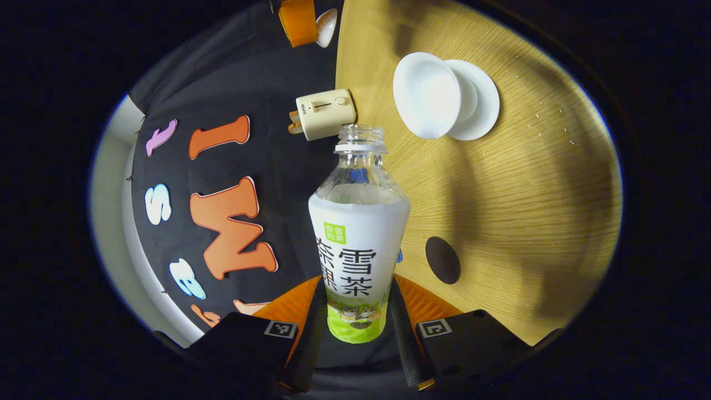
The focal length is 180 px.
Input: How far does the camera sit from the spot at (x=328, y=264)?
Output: Roughly 0.099 m.
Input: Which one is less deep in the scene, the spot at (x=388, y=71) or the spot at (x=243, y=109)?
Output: The spot at (x=388, y=71) is the nearer one.
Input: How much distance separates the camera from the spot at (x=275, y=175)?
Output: 0.543 m from the camera.
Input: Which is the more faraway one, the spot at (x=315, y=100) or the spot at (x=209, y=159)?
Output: Probably the spot at (x=209, y=159).
